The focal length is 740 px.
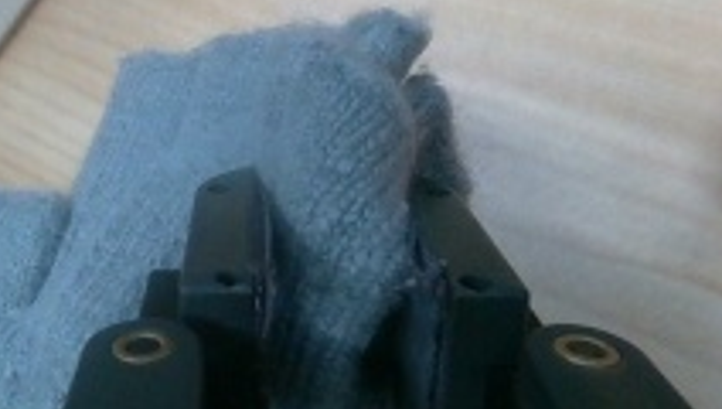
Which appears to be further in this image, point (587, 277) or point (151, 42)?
point (151, 42)

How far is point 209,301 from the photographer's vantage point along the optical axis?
2.91 inches

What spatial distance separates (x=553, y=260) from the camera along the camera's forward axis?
0.564ft

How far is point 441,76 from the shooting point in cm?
19.7

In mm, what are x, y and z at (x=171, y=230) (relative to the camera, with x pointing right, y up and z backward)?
(-30, -4, -114)

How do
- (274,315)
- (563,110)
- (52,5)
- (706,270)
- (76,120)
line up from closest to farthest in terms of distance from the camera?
(274,315)
(706,270)
(563,110)
(76,120)
(52,5)

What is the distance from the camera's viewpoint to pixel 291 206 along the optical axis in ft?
0.310

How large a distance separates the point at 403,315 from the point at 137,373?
0.111ft

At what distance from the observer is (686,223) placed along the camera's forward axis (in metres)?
0.170

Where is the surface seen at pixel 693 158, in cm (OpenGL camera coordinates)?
(7.2, 1.0, -17.5)

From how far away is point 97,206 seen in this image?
12.4cm

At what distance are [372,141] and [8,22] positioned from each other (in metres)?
0.189

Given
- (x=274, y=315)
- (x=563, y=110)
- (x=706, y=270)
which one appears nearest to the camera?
(x=274, y=315)

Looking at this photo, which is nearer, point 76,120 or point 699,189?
point 699,189

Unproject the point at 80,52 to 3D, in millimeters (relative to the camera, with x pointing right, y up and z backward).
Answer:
(-90, 49, -227)

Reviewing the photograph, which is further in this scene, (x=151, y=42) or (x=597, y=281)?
(x=151, y=42)

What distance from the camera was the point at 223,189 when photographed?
9.8cm

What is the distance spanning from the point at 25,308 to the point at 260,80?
2.25 inches

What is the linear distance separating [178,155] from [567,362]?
7.5 centimetres

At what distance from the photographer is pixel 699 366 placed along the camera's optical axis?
158 millimetres

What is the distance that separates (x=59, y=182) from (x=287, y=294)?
5.70 inches

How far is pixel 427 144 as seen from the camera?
0.400 feet

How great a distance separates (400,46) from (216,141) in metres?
0.033
